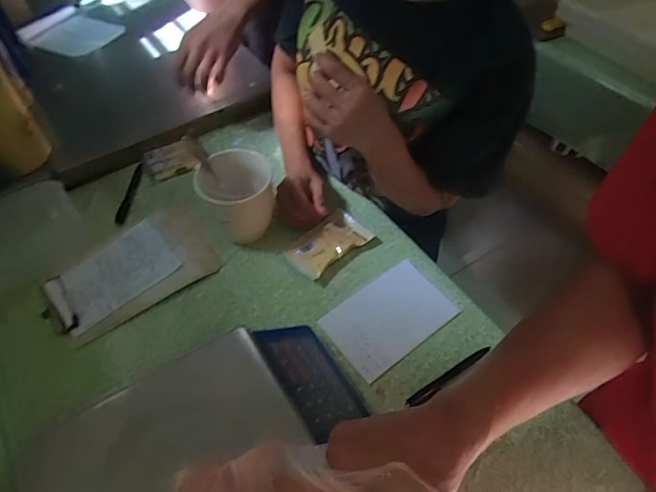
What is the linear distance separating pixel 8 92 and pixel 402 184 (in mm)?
564

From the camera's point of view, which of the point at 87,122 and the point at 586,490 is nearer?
the point at 586,490

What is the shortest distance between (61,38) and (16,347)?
643mm

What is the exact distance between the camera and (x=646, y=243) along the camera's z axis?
288mm

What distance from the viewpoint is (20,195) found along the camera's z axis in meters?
0.633

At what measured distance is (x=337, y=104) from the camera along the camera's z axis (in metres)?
0.471

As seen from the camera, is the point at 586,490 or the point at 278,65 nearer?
the point at 586,490

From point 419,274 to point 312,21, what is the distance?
0.384 m

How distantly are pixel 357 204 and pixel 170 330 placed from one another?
33.5 centimetres

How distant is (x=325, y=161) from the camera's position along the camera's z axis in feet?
2.351

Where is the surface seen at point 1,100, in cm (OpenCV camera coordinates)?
(-44.7, -19.9, 59.8)

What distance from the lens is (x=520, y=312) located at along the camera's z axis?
1517 millimetres

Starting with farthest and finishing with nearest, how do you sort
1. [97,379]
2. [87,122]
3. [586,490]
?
[87,122] → [97,379] → [586,490]

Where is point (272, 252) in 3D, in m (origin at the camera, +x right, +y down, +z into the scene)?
(-0.082, 0.010, 0.646)

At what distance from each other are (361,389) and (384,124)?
1.047ft

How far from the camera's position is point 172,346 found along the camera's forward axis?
0.568 meters

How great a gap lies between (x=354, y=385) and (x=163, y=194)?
0.423m

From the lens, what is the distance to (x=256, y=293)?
60.3cm

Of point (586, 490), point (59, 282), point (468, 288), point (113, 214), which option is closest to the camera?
point (586, 490)

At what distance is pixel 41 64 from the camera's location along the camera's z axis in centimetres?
81.1

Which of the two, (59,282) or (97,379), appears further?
(59,282)

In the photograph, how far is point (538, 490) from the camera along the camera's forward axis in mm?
469

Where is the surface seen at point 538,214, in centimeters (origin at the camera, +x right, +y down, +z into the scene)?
(71.2, -10.6, 148.2)
